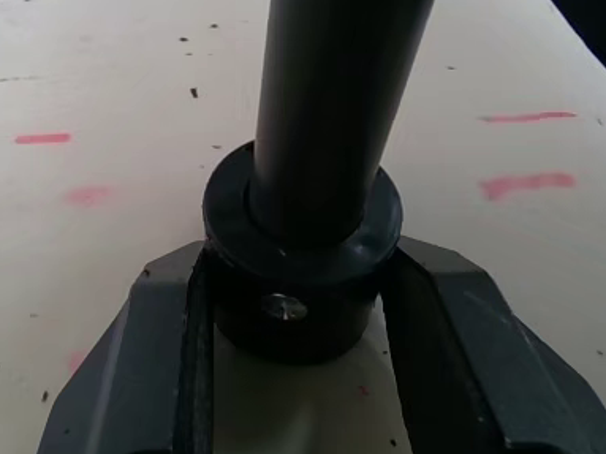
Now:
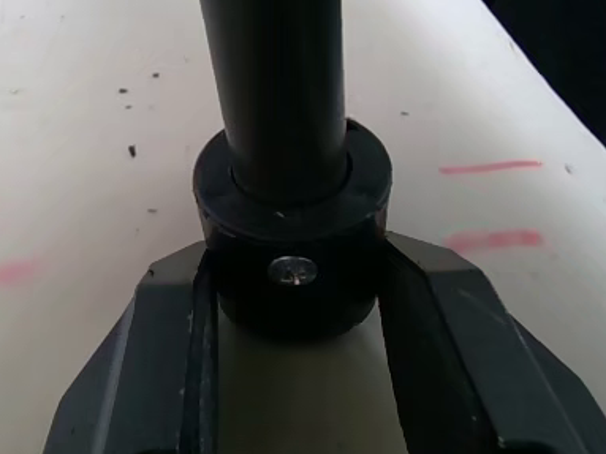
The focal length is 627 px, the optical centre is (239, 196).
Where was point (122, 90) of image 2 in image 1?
[183, 39]
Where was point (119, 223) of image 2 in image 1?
[186, 155]
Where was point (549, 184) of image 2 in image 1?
[583, 134]
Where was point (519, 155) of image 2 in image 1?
[556, 107]
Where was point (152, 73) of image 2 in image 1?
[211, 24]
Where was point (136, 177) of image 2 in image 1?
[198, 117]
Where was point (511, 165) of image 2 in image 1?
[547, 116]
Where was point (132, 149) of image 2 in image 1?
[193, 91]
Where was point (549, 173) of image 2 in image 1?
[583, 123]
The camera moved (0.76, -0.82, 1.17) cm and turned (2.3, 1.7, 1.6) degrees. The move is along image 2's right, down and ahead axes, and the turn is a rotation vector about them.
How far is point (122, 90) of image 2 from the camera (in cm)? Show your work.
Same point in image 1: (183, 39)
Lens distortion: small
Without the rotation = (183, 39) rotated by (-2.3, -1.7, -1.6) degrees = (161, 67)
Disparity in x = 161 - 122 = 39 px
Pixels from centre = 161 - 239 = -78 px
Depth = (focal length * move right - pixels from centre * move ahead) / disparity = (627 * 0.76 - (-78) * 1.17) / 39 = (476.52 - (-91.26)) / 39 = 567.78 / 39 = 14.6 cm
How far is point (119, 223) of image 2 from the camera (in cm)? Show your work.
Same point in image 1: (186, 155)
Lens distortion: small
Without the rotation = (186, 155) rotated by (-2.3, -1.7, -1.6) degrees = (167, 182)
Disparity in x = 167 - 119 = 48 px
Pixels from centre = 167 - 239 = -72 px
Depth = (focal length * move right - pixels from centre * move ahead) / disparity = (627 * 0.76 - (-72) * 1.17) / 48 = (476.52 - (-84.24)) / 48 = 560.76 / 48 = 11.7 cm
